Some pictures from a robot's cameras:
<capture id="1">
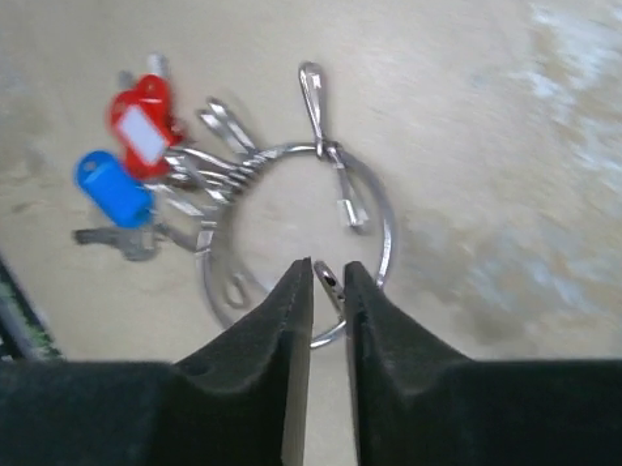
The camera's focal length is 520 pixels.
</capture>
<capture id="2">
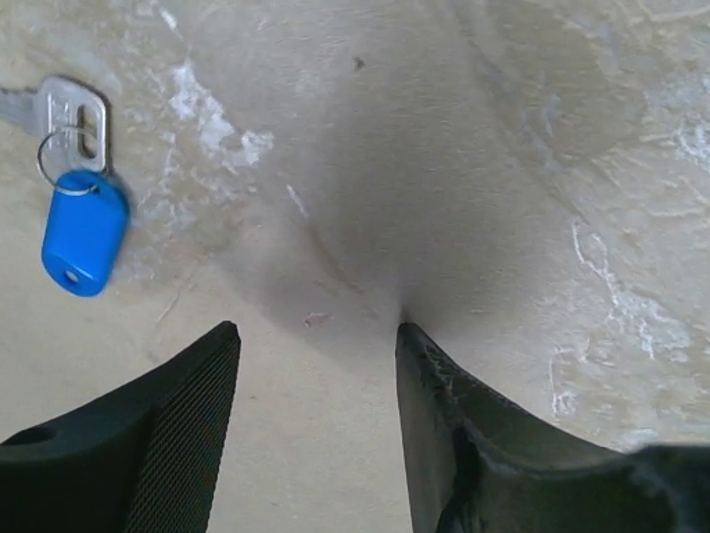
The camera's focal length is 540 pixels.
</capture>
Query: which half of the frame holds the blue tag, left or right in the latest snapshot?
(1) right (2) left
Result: 2
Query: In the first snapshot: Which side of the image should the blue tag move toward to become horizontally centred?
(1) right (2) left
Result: 1
